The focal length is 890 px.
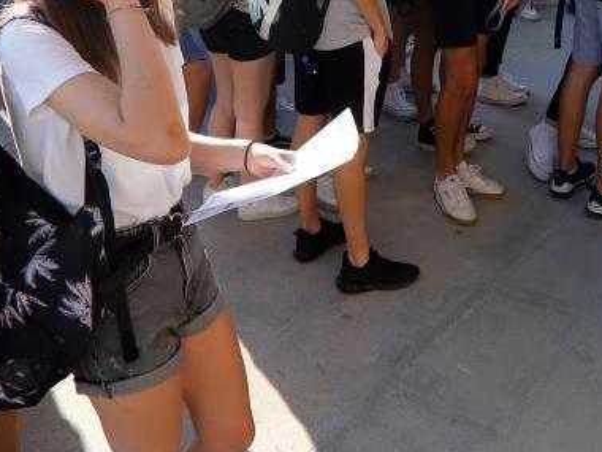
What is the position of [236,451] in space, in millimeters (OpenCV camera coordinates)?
(-146, 527, 2204)

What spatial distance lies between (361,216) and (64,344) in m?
1.91

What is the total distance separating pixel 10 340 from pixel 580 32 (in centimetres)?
308

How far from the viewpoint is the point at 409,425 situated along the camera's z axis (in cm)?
290

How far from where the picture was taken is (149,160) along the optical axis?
1684 millimetres

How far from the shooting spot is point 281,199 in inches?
172

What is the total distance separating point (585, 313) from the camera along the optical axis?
132 inches

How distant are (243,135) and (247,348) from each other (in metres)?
1.17

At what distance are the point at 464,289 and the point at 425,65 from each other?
5.05 feet

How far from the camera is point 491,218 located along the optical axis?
13.4 feet

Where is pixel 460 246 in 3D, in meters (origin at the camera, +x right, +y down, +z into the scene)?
(0.70, 0.08, 3.88)

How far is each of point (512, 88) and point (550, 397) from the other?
280 cm

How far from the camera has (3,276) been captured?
5.80ft

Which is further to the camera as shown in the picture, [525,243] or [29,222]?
[525,243]

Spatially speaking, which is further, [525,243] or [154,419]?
[525,243]

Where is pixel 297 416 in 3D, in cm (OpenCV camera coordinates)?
(0, 61, 300)

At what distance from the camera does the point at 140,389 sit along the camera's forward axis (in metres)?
1.91

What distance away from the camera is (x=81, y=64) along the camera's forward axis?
1.64 metres

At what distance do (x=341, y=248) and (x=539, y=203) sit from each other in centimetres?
100

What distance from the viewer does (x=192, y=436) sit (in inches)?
121
